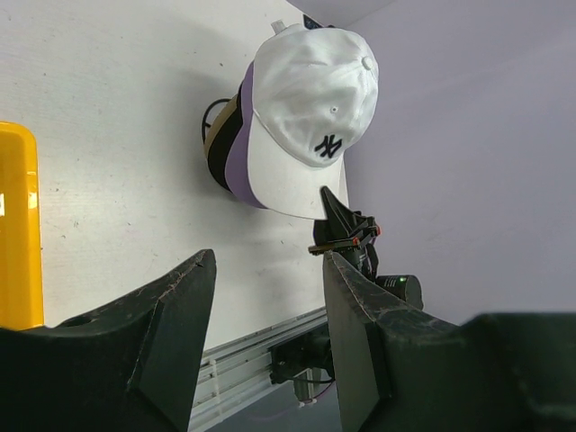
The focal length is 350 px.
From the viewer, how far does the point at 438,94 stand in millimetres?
812

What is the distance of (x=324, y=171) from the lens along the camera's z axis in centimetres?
50.9

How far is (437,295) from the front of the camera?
2.703 ft

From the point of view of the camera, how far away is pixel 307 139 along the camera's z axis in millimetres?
462

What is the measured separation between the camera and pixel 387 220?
2.956 ft

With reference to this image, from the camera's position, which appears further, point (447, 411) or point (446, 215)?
point (446, 215)

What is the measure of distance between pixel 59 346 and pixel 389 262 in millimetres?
910

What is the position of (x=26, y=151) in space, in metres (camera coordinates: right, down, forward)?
(-0.248, -0.066, 0.340)

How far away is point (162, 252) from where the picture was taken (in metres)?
0.509

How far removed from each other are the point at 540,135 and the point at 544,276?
280 mm

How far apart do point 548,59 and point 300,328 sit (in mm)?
719

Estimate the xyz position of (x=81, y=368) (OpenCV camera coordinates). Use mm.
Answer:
(-30, 23, 53)

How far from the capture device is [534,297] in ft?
2.307

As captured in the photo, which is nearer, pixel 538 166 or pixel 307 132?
pixel 307 132

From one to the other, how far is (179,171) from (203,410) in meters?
0.367

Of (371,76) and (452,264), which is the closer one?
(371,76)

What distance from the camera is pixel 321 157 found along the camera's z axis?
48.6 cm
